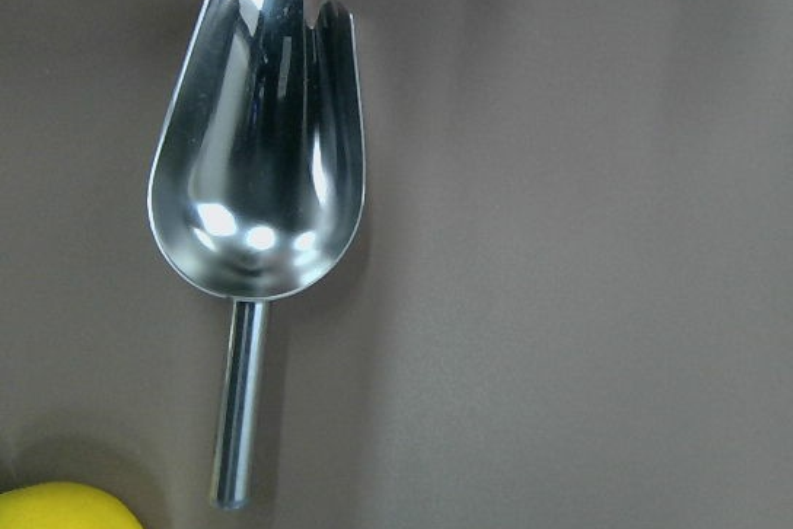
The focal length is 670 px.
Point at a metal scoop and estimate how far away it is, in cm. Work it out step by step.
Pixel: (257, 168)
Edge pixels: (149, 217), (331, 267)
Span in the image = √((331 - 149)² + (267 - 217)²) = 189 px
Real span ≈ 8.5 cm
Distance = focal length · real span / span in the image = 670 · 8.5 / 189 = 30.1 cm
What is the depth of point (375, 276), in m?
0.34
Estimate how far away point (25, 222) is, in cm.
34.9
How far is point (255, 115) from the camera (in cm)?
30.9
